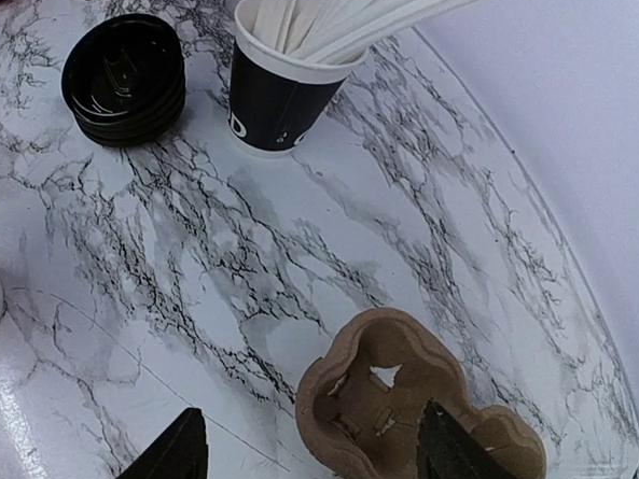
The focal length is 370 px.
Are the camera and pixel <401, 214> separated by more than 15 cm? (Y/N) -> Y
